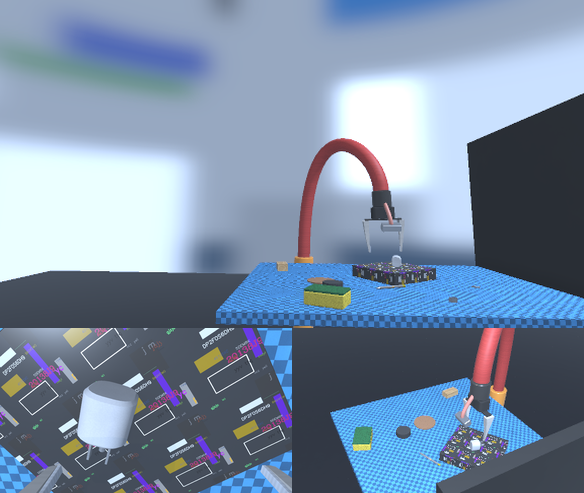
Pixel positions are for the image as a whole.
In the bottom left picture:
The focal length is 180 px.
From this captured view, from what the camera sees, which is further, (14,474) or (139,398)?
(14,474)

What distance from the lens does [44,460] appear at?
0.16 m

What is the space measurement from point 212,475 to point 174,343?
117 mm

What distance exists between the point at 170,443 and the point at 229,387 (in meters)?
0.06

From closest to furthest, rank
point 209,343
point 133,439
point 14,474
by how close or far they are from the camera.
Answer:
point 209,343 → point 133,439 → point 14,474

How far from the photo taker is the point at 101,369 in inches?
4.98

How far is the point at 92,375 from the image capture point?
0.13 m

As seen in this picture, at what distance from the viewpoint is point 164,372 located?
0.13 m

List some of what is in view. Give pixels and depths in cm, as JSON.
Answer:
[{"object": "plug", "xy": [106, 415], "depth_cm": 9.7}, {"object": "box", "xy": [180, 416], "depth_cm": 13.8}]

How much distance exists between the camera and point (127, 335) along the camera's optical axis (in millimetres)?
118

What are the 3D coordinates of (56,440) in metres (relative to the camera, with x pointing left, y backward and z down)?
(0.074, -0.149, 0.025)

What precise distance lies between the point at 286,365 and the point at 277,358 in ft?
0.04

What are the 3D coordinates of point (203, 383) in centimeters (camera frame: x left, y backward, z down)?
(-4.1, -12.8, -2.0)

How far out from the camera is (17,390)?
0.13 meters

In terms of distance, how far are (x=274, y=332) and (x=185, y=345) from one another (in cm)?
9.0

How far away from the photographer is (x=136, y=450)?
0.15 meters

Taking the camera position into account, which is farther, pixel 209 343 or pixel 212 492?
pixel 212 492

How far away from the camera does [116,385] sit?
12.1 cm
